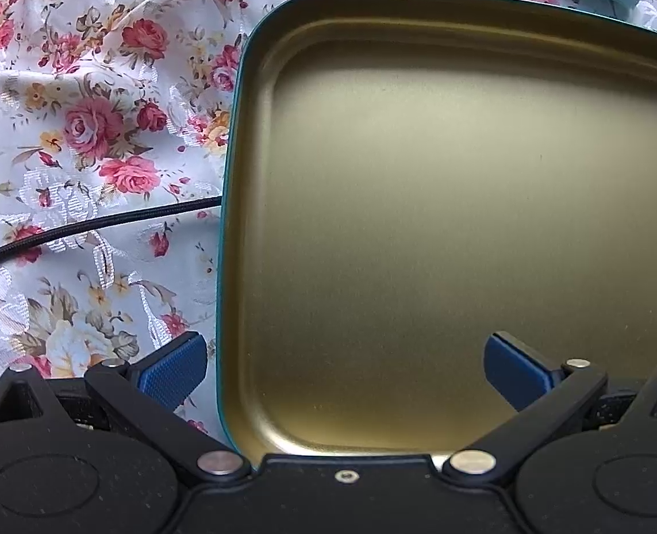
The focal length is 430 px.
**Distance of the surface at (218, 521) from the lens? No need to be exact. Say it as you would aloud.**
five centimetres

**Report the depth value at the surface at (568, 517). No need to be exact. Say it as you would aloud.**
four centimetres

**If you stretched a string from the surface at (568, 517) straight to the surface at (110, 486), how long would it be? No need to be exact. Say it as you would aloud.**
six centimetres

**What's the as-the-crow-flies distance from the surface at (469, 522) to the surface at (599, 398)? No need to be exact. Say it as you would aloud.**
five centimetres

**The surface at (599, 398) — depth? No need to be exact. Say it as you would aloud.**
eight centimetres

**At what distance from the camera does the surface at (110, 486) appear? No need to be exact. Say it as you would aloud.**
five centimetres

